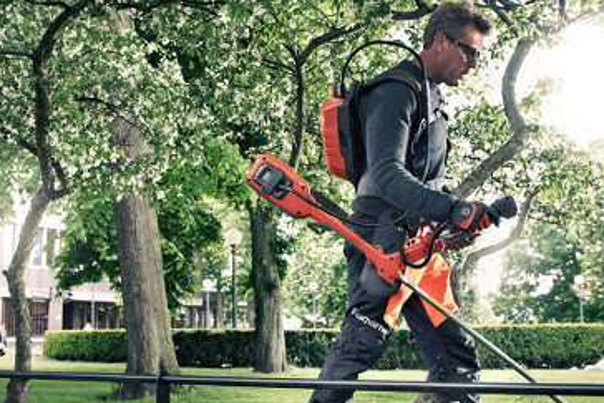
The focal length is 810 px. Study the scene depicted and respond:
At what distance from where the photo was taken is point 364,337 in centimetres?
424

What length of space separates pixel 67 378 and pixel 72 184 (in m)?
4.88

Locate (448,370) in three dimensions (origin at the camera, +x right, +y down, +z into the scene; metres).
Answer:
(0.76, 0.89, 4.32)

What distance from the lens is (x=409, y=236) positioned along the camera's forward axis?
4157 millimetres

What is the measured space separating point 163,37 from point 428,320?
213 inches

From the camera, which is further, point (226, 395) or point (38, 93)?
point (38, 93)

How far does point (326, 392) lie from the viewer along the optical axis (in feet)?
13.8

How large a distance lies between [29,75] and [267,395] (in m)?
6.04

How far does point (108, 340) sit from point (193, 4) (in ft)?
74.4

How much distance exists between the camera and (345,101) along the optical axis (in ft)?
14.2

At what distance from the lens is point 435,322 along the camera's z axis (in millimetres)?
4310

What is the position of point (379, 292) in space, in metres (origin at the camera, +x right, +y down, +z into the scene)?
(0.39, 0.46, 4.15)

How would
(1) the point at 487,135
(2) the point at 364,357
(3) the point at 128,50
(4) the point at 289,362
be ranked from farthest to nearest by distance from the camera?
(4) the point at 289,362, (1) the point at 487,135, (3) the point at 128,50, (2) the point at 364,357

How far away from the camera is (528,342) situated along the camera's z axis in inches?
949

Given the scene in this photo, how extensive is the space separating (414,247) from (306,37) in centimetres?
560

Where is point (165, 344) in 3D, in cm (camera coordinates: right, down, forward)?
(-208, 217, 1215)

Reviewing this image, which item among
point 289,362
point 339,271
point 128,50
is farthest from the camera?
point 339,271

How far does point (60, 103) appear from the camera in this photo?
8996mm

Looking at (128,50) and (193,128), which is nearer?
(128,50)

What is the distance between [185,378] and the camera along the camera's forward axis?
14.3ft

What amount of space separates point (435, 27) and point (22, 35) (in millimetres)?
6042

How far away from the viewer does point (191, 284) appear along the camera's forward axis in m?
29.0
